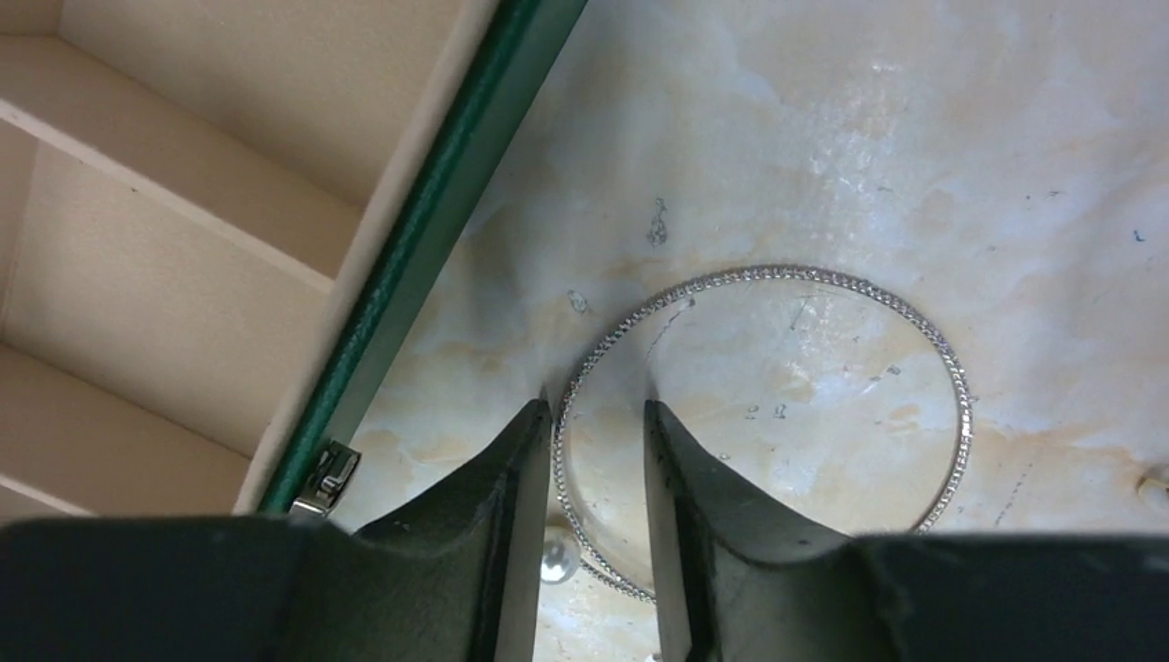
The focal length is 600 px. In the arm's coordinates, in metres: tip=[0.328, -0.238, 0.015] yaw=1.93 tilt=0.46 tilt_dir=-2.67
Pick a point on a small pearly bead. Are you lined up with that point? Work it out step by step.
Small pearly bead: at (557, 560)
Spot straight below the gripper: (594, 404)
Gap right in the picture ≈ -0.011 m
Gap up in the picture ≈ -0.055 m
Picture right, in the arm's axes = (cos(yaw), sin(yaw)) = (cos(1.93), sin(1.93)) = (-0.352, 0.936)
Picture up, in the arm's axes = (-sin(yaw), cos(yaw)) = (-0.936, -0.352)
Move = gap right × picture right + gap up × picture up = -0.011 × (-0.352, 0.936) + (-0.055) × (-0.936, -0.352) = (0.055, 0.009) m
Target = tip + move = (0.328, -0.238) + (0.055, 0.009) = (0.383, -0.229) m
Length of the move = √(0.055² + 0.009²) = 0.056 m
Lined up (within 0.02 m)? 0.056 ≥ 0.02, so no
